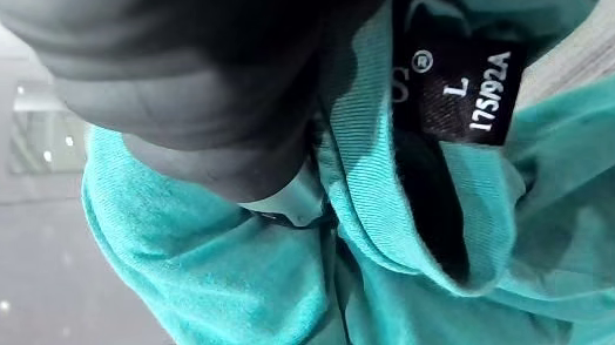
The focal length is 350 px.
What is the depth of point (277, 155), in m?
0.07
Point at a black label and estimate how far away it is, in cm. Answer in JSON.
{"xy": [455, 87], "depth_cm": 7.5}
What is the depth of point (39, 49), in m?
0.05
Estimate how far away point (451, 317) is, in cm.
12.2
